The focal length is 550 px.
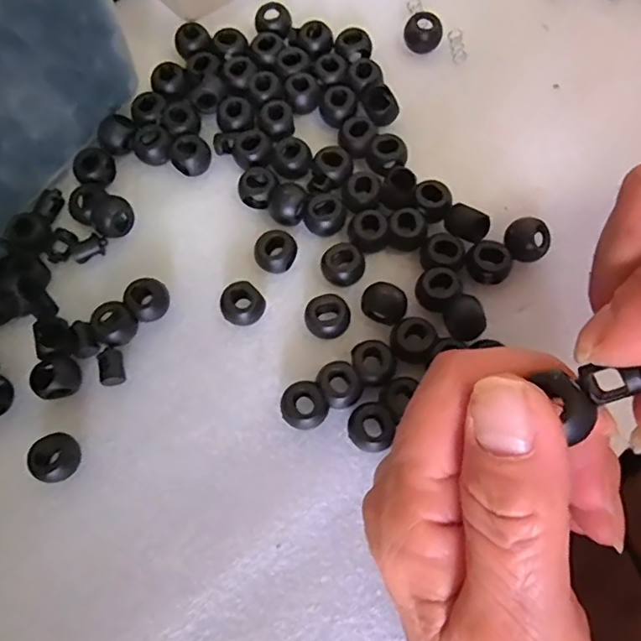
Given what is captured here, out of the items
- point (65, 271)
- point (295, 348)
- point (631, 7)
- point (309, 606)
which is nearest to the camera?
point (309, 606)

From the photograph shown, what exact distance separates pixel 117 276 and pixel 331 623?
17.3cm

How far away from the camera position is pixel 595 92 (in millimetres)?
275

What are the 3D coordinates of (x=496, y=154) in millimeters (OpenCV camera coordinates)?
(86, -81, 268)

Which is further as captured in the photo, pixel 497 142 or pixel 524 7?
pixel 524 7

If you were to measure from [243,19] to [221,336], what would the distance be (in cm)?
18.2

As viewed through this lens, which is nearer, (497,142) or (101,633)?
(101,633)

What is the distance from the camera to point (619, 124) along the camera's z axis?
0.878 ft

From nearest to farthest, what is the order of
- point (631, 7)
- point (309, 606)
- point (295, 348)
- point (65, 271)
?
point (309, 606), point (295, 348), point (65, 271), point (631, 7)

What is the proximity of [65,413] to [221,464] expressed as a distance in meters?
0.07

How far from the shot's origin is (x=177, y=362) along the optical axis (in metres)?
0.24

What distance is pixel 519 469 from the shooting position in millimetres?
118

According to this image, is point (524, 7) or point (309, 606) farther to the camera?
point (524, 7)

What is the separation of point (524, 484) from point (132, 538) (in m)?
0.17

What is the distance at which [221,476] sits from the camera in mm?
223

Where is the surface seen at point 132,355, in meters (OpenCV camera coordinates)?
(-0.083, 0.015, 0.242)

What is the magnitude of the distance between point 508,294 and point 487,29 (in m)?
0.16

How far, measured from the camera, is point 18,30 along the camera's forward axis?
0.21 metres

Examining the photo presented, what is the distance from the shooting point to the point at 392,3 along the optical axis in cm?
30.5

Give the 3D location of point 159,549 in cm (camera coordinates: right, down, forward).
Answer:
(-6.4, 9.2, 22.0)

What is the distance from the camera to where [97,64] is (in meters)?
0.25

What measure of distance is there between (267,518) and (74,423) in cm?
9.2

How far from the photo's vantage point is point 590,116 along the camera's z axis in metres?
0.27
